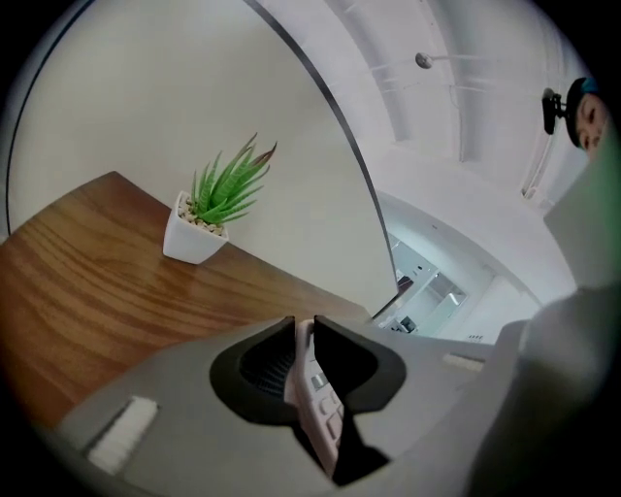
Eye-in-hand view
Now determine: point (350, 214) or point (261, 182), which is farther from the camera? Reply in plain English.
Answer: I'd go with point (350, 214).
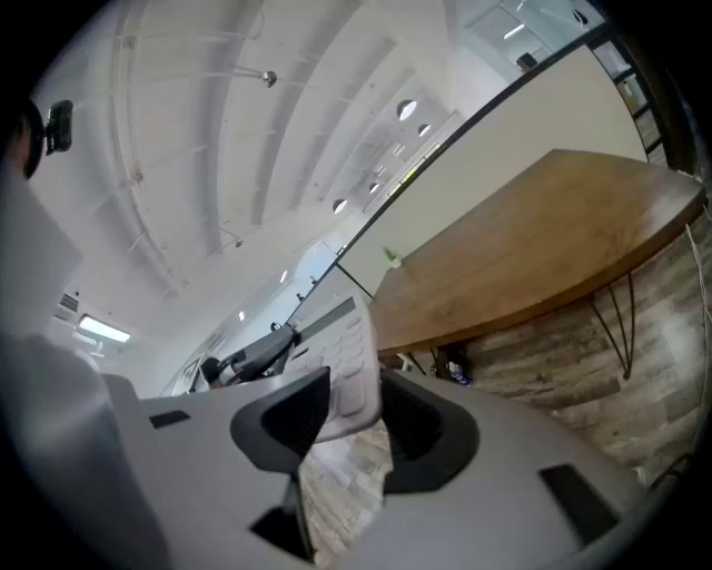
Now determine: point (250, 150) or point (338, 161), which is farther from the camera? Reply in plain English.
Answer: I'd go with point (338, 161).
